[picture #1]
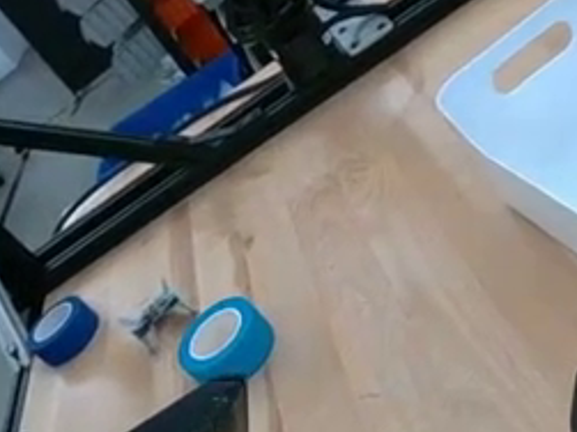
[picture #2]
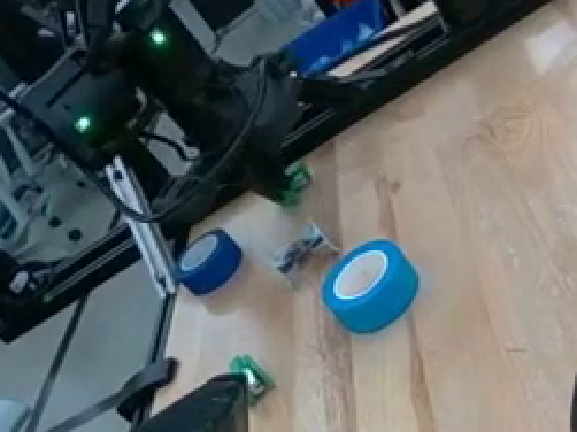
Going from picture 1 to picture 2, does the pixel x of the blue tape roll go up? yes
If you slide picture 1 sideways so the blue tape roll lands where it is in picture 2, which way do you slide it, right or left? right
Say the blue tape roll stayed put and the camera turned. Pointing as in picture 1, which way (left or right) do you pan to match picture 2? left
